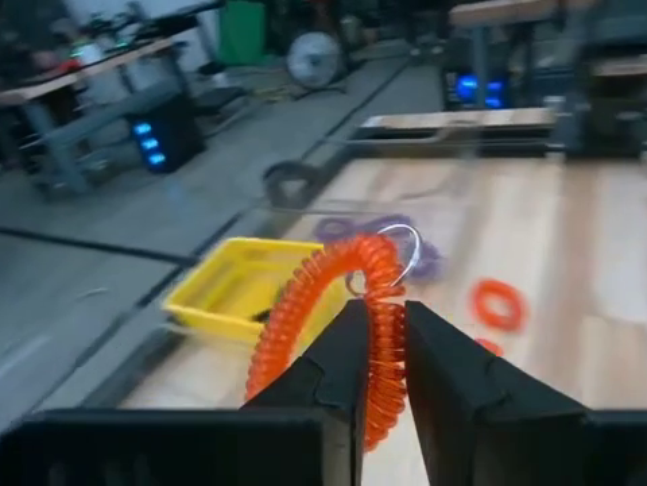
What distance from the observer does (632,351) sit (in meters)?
0.308

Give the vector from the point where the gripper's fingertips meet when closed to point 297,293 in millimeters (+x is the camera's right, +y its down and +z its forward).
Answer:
(-23, -7, 9)

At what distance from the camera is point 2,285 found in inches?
96.03

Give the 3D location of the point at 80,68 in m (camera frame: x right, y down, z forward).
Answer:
(-1.610, -1.158, 2.976)

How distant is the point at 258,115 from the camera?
4040 millimetres

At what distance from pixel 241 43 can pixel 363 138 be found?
4.010 m

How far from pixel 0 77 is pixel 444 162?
132.09 inches

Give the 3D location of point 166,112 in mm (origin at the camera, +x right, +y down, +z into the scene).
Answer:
(-1158, -964, 3302)

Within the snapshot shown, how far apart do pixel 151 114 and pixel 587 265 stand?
3.300 metres

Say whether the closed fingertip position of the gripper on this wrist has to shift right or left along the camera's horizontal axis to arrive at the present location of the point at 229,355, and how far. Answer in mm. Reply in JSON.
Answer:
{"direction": "left", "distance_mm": 103}

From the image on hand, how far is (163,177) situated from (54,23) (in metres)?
1.346

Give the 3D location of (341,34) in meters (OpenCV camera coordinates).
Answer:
(0.176, -1.968, 4.124)

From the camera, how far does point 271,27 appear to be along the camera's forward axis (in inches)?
172.30

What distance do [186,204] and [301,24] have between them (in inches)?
96.77

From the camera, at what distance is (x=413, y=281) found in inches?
17.20

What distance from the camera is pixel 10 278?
2.479 metres

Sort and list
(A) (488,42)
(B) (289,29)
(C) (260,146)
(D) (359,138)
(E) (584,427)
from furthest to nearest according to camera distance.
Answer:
1. (B) (289,29)
2. (C) (260,146)
3. (A) (488,42)
4. (D) (359,138)
5. (E) (584,427)

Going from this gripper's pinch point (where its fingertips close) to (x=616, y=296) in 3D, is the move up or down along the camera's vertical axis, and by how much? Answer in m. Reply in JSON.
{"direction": "down", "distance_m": 0.025}

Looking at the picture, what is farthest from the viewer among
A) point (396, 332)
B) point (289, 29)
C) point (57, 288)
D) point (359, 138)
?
point (289, 29)

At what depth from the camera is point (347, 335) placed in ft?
0.274

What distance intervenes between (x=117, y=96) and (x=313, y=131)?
1.680 metres

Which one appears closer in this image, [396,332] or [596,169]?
[396,332]

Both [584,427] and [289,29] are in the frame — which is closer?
[584,427]

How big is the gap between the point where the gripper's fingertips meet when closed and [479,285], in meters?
0.316

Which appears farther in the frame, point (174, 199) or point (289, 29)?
point (289, 29)

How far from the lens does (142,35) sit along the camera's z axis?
3629mm

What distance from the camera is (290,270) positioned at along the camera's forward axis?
0.456m
